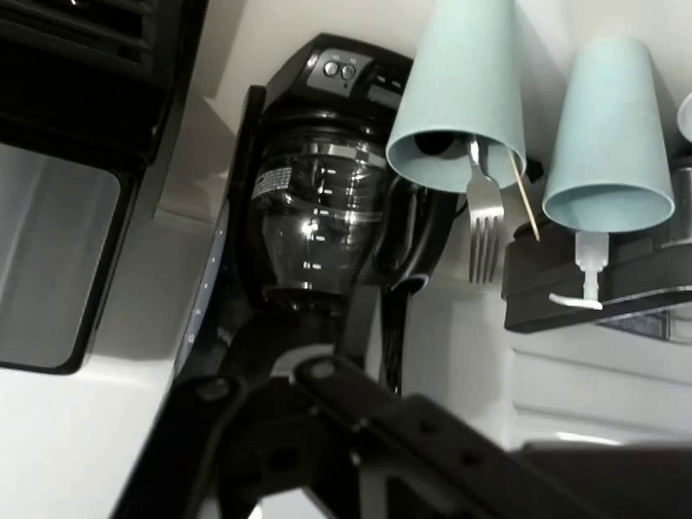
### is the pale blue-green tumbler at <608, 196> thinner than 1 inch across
no

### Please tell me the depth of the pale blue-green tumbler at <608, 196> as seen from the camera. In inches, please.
about 17 inches

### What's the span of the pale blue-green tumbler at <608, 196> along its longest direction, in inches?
about 5 inches

